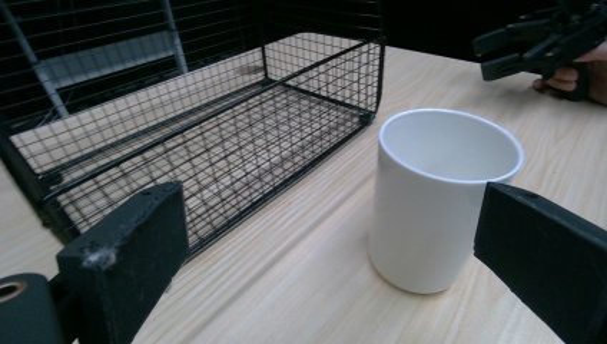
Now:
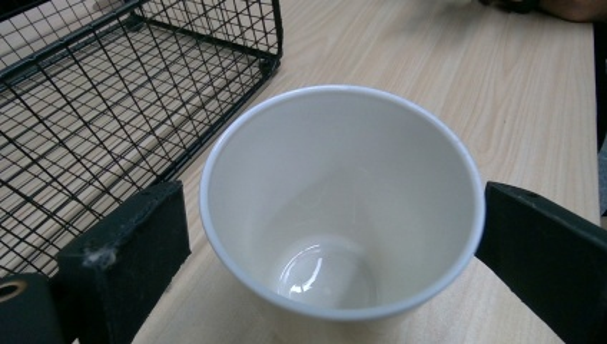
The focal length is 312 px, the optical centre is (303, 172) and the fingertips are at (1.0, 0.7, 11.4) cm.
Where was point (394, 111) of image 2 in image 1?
[473, 124]
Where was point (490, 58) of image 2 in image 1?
[543, 128]
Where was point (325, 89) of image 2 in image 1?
[423, 111]
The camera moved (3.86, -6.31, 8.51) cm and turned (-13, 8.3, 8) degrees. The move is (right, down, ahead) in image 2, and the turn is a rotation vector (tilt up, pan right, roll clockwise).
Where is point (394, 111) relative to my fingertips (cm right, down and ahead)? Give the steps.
Same point in image 1: (473, 124)
Lens distortion: small
With the camera's turn undone = (473, 124) rotated by (13, -8.3, -8) degrees = (415, 33)
Shift in y = 33 - 111 = -78 px
Pixels from centre = 33 - 172 = -139 px
Depth = (focal length × move down - pixels from centre × move ahead) / shift = (312 × (-6.31) - (-139) × 8.51) / (-78) = (-1968.72 - (-1182.89)) / (-78) = -785.83 / (-78) = 10.1 cm
Right of the camera = (x - centre x) × depth / focal length = (394 - 303) × 10.1 / 312 = 2.9 cm
Down from the camera = (y - centre y) × depth / focal length = (111 - 172) × 10.1 / 312 = -2.0 cm
From the fingertips = (right, down, depth) - fingertips = (2.9, -2.0, 10.1) - (1.0, 0.7, 11.4) = (1.9, -2.7, -1.3) cm
Between the fingers? no
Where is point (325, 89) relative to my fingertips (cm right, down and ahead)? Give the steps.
Same point in image 1: (423, 111)
Lens distortion: small
With the camera's turn undone = (423, 111) rotated by (13, -8.3, -8) degrees = (366, 23)
Shift in y = 23 - 89 = -66 px
Pixels from centre = 23 - 172 = -149 px
Depth = (focal length × move down - pixels from centre × move ahead) / shift = (312 × (-6.31) - (-149) × 8.51) / (-66) = (-1968.72 - (-1267.99)) / (-66) = -700.73 / (-66) = 10.6 cm
Right of the camera = (x - centre x) × depth / focal length = (325 - 303) × 10.6 / 312 = 0.7 cm
Down from the camera = (y - centre y) × depth / focal length = (89 - 172) × 10.6 / 312 = -2.8 cm
From the fingertips = (right, down, depth) - fingertips = (0.7, -2.8, 10.6) - (1.0, 0.7, 11.4) = (-0.3, -3.5, -0.8) cm
Between the fingers? no
